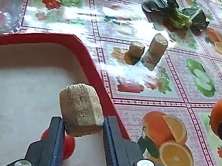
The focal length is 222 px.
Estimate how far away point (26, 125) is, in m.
0.212
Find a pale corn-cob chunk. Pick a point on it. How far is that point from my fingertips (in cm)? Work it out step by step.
Where the fingertips would meet: pixel (82, 123), depth ≈ 13.1 cm
Pale corn-cob chunk: pixel (80, 109), depth ≈ 12.4 cm
Forward = object depth − fingertip depth = 12.4 − 13.1 = -0.7 cm
Right of the fingertips ≈ -0.1 cm
Down from the fingertips ≈ -1.0 cm
Distance = √(forward² + right² + down²) = √((-0.7)² + (-0.1)² + (-1.0)²) = 1.2 cm
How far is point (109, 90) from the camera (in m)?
0.277
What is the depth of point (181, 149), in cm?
23.5
